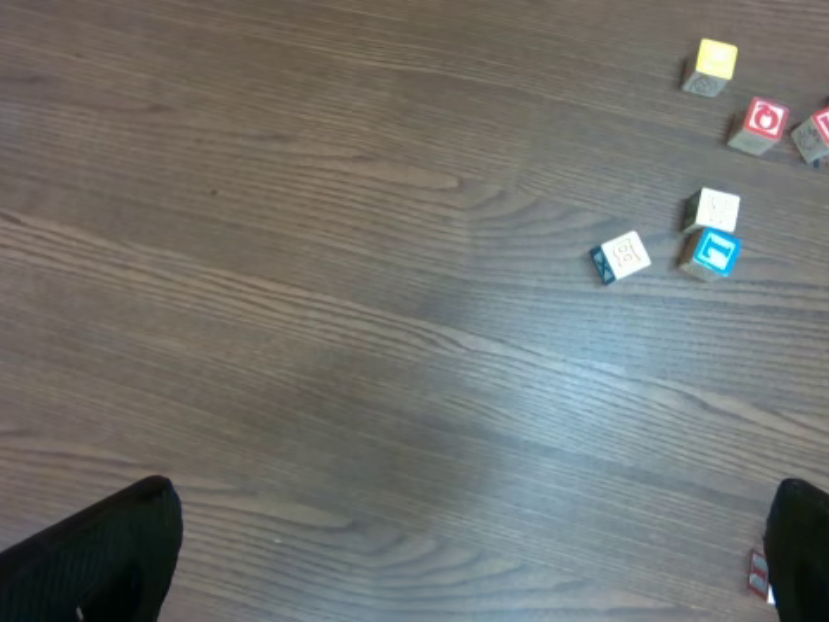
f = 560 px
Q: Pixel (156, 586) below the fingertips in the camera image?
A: Yes
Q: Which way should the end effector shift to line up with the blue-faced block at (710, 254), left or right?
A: Right
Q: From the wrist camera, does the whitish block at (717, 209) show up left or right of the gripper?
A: Right
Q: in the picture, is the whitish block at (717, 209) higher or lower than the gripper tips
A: Higher
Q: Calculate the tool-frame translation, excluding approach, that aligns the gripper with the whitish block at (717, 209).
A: 19.5 cm right, 4.7 cm down
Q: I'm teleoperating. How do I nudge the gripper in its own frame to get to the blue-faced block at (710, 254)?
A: 18.7 cm right, 7.7 cm down, 33.3 cm forward
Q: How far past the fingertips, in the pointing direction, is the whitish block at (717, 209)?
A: Roughly 35.4 cm
